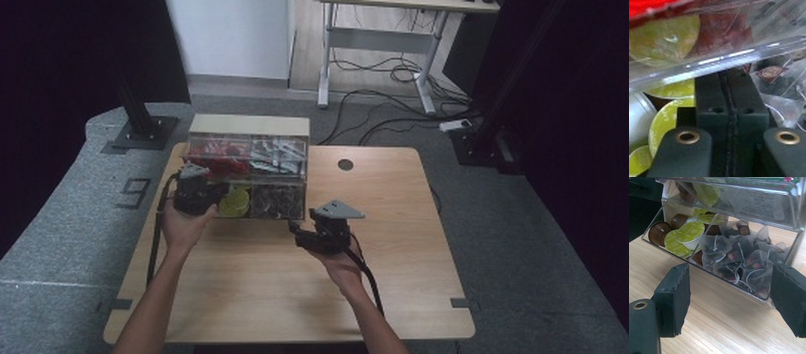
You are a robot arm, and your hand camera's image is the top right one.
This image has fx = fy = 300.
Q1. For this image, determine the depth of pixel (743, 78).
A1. 112 mm.

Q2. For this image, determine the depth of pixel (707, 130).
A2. 86 mm.

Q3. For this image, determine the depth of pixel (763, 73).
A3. 224 mm.

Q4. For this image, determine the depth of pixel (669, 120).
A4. 175 mm.

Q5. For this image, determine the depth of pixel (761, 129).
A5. 86 mm.

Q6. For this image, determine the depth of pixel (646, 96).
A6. 185 mm.

